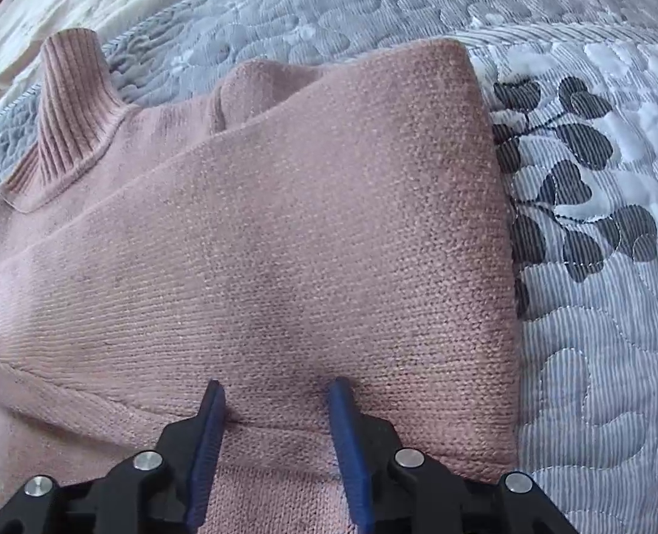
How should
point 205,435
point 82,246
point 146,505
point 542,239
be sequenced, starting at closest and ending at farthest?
point 146,505 → point 205,435 → point 542,239 → point 82,246

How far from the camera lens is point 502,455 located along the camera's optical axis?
88 millimetres

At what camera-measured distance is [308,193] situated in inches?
4.78

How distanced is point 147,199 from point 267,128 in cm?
6.8

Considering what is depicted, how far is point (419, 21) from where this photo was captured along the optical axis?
160mm

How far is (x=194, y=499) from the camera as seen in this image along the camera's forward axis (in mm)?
65

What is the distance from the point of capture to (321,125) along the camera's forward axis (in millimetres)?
123

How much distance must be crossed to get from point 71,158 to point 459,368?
260mm

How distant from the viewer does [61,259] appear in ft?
0.589

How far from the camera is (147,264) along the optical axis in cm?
15.0

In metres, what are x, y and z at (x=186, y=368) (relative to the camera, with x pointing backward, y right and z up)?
(-0.127, -0.052, -0.037)

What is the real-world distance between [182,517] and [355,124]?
120mm

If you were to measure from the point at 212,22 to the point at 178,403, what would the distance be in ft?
0.850

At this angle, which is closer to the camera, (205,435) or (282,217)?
(205,435)

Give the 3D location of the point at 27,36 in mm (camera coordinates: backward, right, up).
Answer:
(-377, -479, 409)

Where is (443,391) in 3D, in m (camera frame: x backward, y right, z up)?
(-0.096, 0.033, -0.034)

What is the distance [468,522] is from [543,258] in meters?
0.082

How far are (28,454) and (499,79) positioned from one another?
307 mm

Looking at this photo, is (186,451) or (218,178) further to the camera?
(218,178)

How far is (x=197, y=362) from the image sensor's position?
0.413 feet

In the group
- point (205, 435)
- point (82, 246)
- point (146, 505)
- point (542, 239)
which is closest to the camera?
point (146, 505)

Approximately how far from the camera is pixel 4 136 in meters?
0.274
